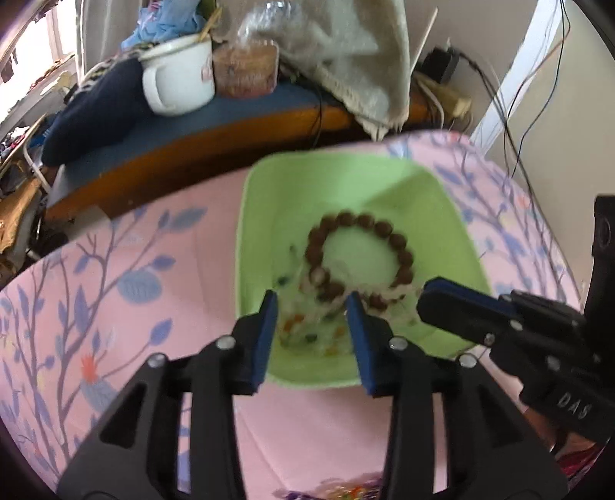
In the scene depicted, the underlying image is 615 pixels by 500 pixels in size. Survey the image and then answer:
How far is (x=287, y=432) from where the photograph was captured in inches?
4.89

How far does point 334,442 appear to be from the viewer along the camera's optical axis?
0.12 metres

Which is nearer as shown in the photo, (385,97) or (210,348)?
(210,348)

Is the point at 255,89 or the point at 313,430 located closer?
the point at 313,430

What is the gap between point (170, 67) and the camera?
0.514 feet

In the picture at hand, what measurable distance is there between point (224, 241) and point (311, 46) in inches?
9.44

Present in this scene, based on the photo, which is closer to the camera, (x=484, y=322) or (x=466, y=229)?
(x=484, y=322)

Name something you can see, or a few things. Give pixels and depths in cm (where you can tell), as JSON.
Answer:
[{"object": "brown wooden bead bracelet", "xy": [359, 261]}, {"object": "square pale-green plastic tray", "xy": [453, 215], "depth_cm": 17.6}]

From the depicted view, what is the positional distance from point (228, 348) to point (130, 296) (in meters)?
0.15

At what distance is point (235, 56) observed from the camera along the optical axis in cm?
19.5

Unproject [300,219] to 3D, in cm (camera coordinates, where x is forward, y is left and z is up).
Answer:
(20.8, 1.0, 2.1)

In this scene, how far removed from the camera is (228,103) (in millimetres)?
237

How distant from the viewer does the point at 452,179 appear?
0.28 metres

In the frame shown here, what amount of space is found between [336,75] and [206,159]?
18.6cm

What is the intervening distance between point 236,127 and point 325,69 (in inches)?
5.38

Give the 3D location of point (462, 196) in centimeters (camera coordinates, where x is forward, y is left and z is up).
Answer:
(26.3, -19.9, 6.2)

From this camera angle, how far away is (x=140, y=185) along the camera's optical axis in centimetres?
20.9

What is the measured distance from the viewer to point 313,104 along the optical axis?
24.8 centimetres
